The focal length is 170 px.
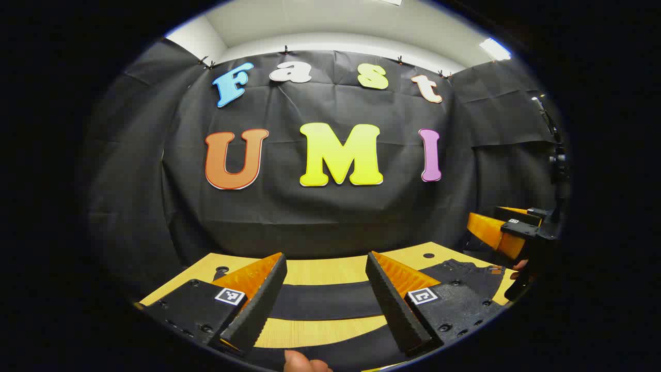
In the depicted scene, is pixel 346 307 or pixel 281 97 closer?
pixel 346 307

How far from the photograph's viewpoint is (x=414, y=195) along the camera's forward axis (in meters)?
0.680

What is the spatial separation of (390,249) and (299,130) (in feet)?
2.342

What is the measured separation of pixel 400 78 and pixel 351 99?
41.5cm

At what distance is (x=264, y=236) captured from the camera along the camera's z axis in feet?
1.992

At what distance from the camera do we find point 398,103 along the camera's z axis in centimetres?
68.3

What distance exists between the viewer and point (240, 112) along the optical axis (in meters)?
0.612

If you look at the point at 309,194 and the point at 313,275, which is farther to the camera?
the point at 309,194

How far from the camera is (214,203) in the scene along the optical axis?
586 millimetres

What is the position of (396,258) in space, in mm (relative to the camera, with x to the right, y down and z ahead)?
(284, 333, 606)

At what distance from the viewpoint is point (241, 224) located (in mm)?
596

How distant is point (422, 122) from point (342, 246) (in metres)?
0.783

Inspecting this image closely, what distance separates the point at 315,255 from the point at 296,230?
15.1cm

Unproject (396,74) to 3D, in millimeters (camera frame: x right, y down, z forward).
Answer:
(391, -767, 691)

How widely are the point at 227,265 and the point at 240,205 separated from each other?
29.2cm

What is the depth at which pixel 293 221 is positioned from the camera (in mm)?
617

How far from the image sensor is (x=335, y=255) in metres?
0.647

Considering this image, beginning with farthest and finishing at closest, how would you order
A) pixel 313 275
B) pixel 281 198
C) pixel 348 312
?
pixel 281 198 → pixel 313 275 → pixel 348 312

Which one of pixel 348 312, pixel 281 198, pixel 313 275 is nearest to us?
pixel 348 312

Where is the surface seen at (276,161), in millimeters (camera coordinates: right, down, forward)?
(-210, -123, 619)

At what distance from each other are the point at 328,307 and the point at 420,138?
846 millimetres

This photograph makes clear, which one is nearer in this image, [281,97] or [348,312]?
[348,312]

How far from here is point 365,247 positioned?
0.662 m
